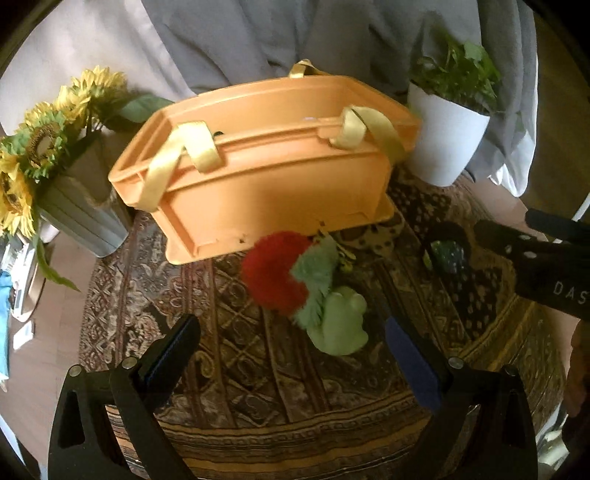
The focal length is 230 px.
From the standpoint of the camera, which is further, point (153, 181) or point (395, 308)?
point (395, 308)

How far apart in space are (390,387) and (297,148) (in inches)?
8.82

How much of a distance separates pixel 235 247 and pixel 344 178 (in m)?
0.138

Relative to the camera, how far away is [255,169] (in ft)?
0.609

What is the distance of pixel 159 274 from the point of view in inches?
9.75

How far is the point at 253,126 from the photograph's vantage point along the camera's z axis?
0.295 meters

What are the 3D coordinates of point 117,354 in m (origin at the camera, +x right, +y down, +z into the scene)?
(-0.207, 0.122, 0.188)

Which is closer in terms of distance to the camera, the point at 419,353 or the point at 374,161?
the point at 419,353

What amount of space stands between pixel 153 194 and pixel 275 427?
22.1 cm

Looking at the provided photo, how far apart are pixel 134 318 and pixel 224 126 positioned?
284 millimetres

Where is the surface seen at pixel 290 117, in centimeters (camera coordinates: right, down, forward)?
(-0.2, -19.7, 29.5)

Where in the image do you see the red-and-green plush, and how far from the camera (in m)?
[305,284], 0.167 m

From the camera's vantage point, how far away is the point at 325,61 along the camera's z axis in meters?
0.244

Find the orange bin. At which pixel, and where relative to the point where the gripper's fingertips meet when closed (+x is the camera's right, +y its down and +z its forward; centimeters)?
(266, 184), offset (-2.4, -9.6, 7.2)

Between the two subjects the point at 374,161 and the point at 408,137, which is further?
the point at 374,161

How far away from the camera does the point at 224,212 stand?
0.720ft

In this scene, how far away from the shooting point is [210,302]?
0.743 feet

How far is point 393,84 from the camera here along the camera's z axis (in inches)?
13.18

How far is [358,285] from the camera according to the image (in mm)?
228
